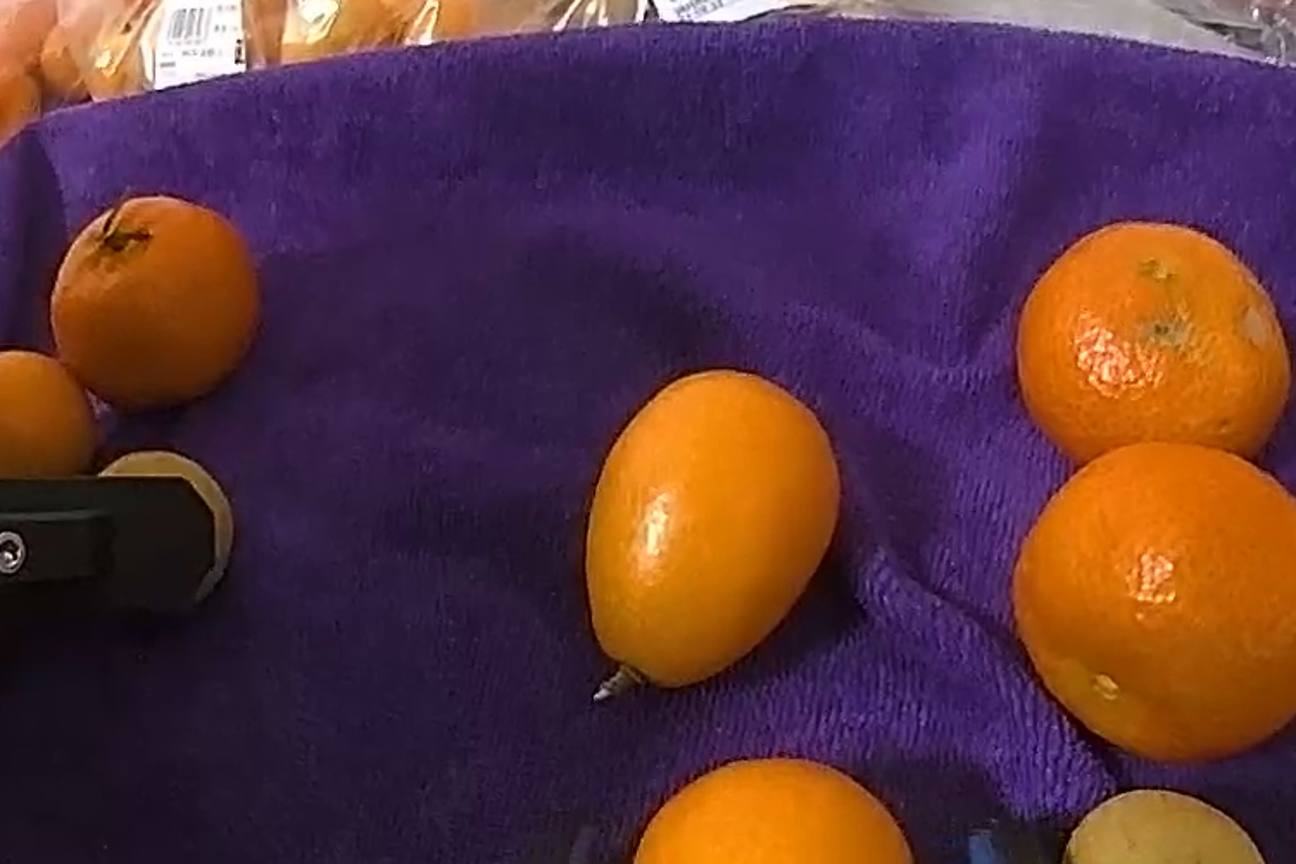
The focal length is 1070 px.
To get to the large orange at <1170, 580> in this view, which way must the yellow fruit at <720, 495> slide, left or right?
right
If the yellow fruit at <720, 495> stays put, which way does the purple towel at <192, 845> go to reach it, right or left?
right
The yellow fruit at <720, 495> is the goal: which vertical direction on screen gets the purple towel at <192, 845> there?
up
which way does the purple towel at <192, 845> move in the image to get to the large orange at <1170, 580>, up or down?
up
